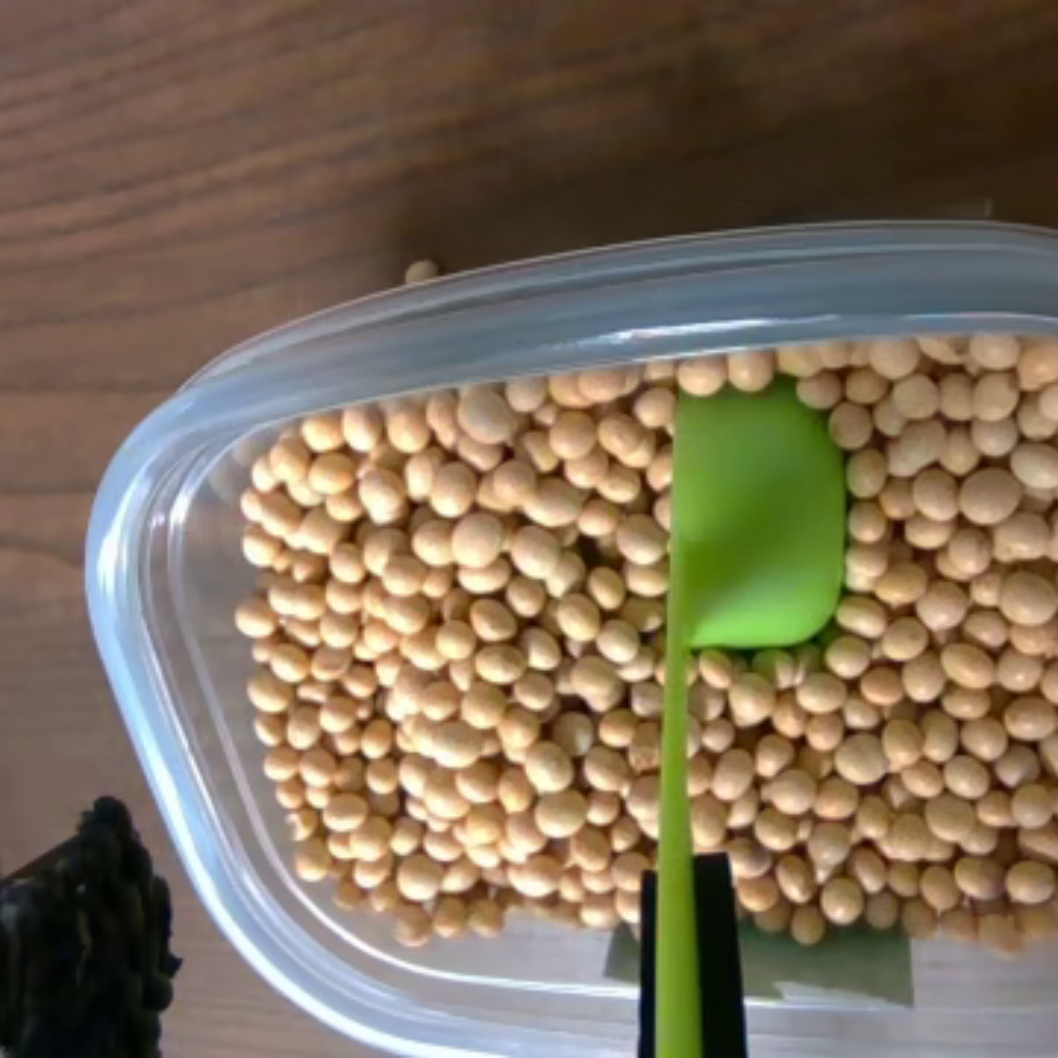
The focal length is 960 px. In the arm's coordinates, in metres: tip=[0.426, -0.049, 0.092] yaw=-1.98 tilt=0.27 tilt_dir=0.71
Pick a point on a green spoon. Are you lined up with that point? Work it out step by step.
Green spoon: pixel (756, 577)
Where the gripper would land: (684, 656)
Error right in the image ≈ 0.010 m
Error up in the image ≈ 0.014 m
Image right, in the arm's axes = (cos(yaw), sin(yaw)) = (cos(-1.98), sin(-1.98)) = (-0.398, -0.917)
Image up, in the arm's axes = (-sin(yaw), cos(yaw)) = (0.917, -0.398)
Move = error right × image right + error up × image up = 0.010 × (-0.398, -0.917) + 0.014 × (0.917, -0.398) = (0.009, -0.015) m
Target = tip + move = (0.426, -0.049) + (0.009, -0.015) = (0.435, -0.064) m
Length of the move = √(0.009² + (-0.015)²) = 0.017 m
Lined up (within 0.02 m)? 0.017 < 0.02, so yes
